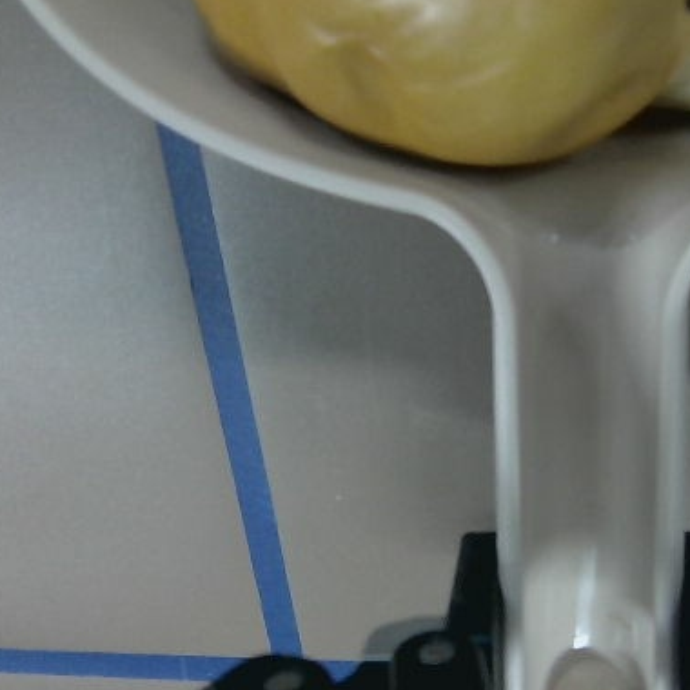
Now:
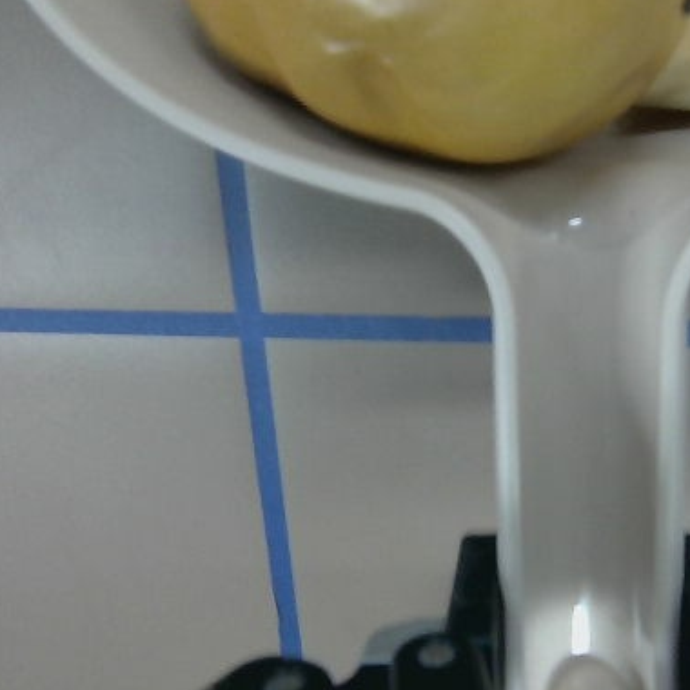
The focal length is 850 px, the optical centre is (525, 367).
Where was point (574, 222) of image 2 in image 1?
moved
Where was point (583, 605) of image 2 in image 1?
moved
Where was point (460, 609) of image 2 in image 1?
on the gripper
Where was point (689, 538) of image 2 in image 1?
on the gripper
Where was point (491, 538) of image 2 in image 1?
on the gripper
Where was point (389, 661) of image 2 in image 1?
on the gripper
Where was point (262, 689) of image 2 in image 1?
on the gripper
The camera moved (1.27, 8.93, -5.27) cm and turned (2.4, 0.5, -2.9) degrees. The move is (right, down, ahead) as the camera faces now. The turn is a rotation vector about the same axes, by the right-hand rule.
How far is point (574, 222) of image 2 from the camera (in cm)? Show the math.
Match in image 1: it moved, so can't triangulate
Depth ≈ 15.8 cm
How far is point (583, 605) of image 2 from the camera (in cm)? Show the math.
Match in image 1: it moved, so can't triangulate
Depth ≈ 15.3 cm
